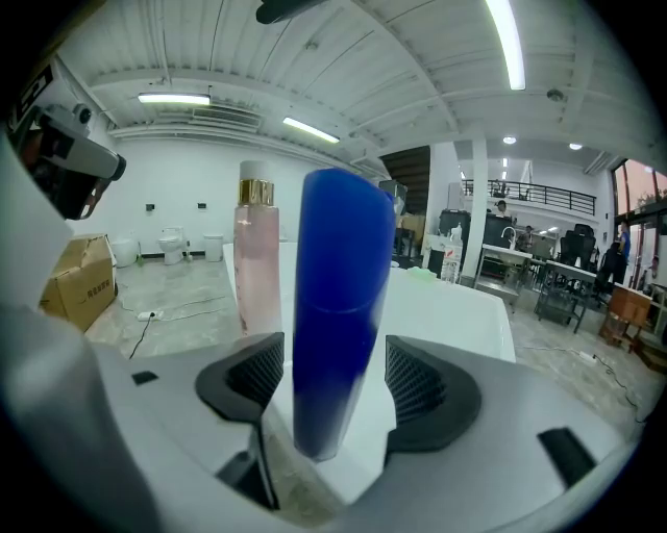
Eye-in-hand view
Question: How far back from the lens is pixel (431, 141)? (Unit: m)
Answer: The depth is 2.2m.

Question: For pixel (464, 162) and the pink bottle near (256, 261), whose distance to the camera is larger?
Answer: Pixel (464, 162).

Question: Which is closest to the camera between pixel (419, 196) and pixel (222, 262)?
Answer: Pixel (222, 262) is nearer the lens.

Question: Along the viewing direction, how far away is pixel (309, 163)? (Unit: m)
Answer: I'd estimate 3.8m.

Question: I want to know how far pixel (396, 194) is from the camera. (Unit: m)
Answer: I'd estimate 3.2m.

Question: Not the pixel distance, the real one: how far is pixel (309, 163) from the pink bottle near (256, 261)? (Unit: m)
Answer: Roughly 4.6m in a straight line.

